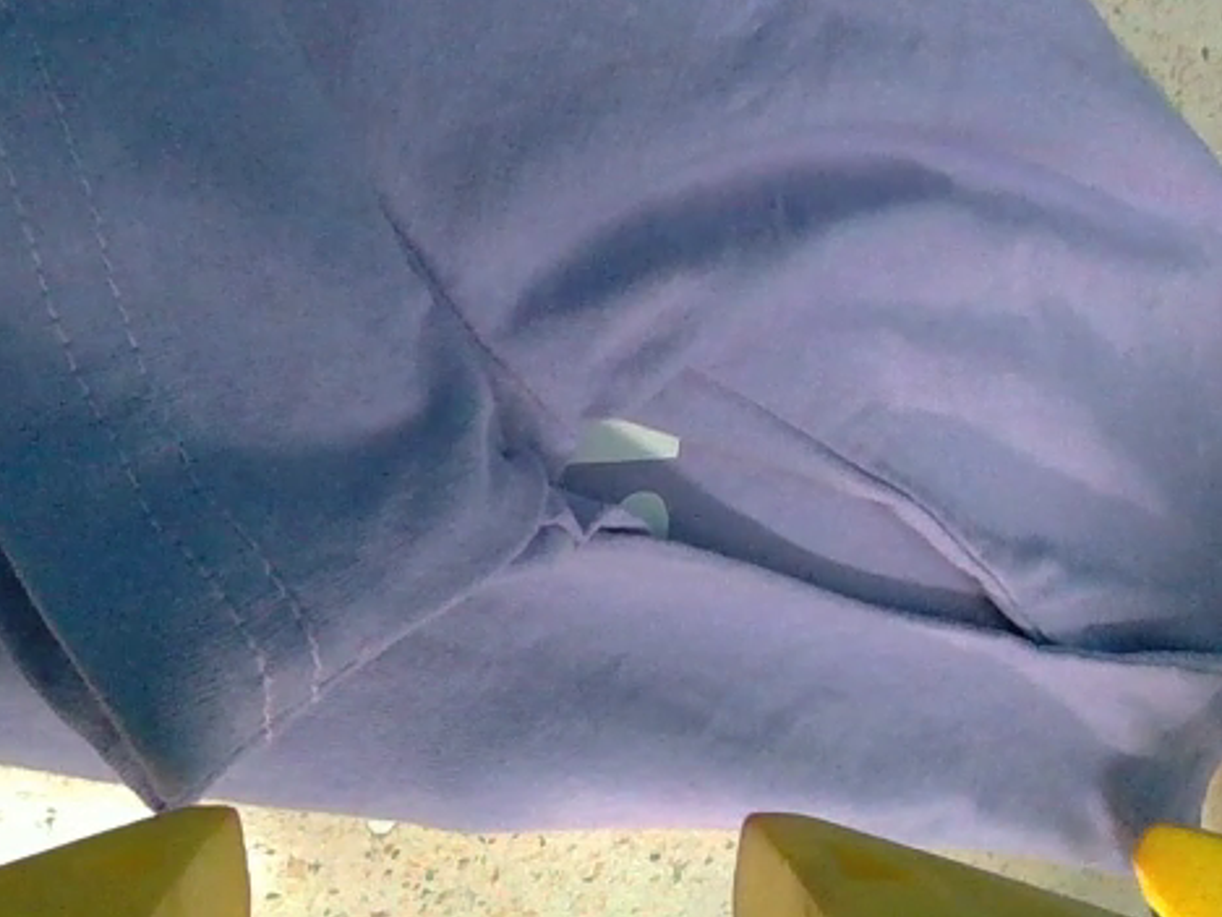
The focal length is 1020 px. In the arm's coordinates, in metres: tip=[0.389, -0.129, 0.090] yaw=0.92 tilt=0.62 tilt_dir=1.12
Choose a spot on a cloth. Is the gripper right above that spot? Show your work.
Cloth: at (502, 348)
Spot straight below the gripper: (206, 580)
Error right in the image ≈ 0.043 m
Error up in the image ≈ 0.031 m
Image right, in the arm's axes = (cos(yaw), sin(yaw)) = (cos(0.92), sin(0.92)) = (0.606, 0.796)
Image up, in the arm's axes = (-sin(yaw), cos(yaw)) = (-0.796, 0.606)
Move = error right · image right + error up · image up = 0.043 · (0.606, 0.796) + 0.031 · (-0.796, 0.606) = (0.001, 0.053) m
Target = tip + move = (0.389, -0.129) + (0.001, 0.053) = (0.390, -0.076) m
Length of the move = √(0.001² + 0.053²) = 0.053 m
Lined up (within 0.02 m)? 0.053 ≥ 0.02, so no
